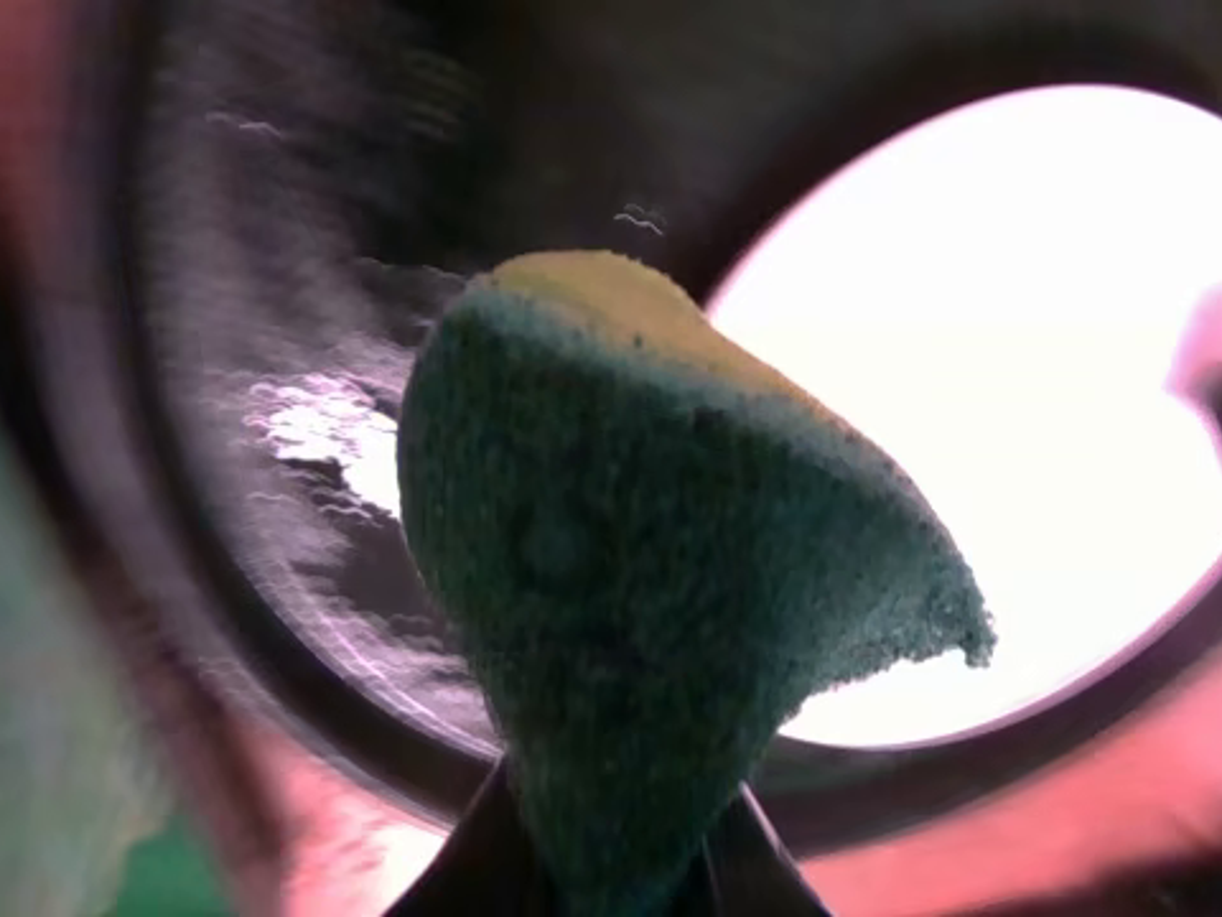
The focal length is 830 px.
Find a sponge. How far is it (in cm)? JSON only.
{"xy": [658, 561], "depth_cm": 6.6}
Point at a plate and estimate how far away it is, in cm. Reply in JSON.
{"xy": [1065, 383], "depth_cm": 23.2}
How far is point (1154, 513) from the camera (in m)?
0.267
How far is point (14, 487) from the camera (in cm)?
18.0
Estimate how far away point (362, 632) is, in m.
0.219
